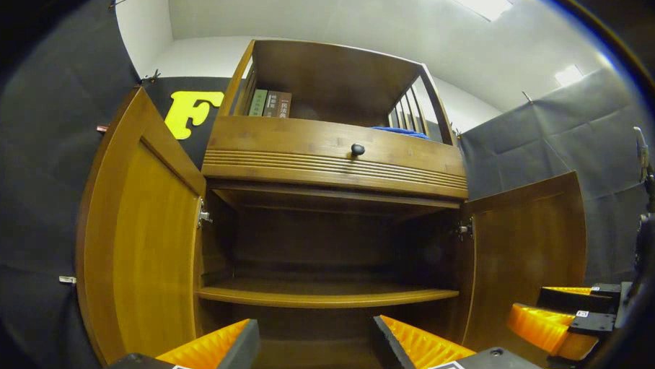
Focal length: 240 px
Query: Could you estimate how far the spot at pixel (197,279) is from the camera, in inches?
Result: 12.7 inches.
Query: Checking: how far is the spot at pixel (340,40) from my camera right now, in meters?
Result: 1.778 meters.
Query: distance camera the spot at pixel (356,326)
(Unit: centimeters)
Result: 66.6 centimeters.
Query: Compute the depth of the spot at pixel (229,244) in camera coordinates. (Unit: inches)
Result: 22.2 inches.
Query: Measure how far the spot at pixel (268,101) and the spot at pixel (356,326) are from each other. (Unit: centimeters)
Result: 94.2 centimeters.
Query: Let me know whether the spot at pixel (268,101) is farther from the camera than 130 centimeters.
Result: No.
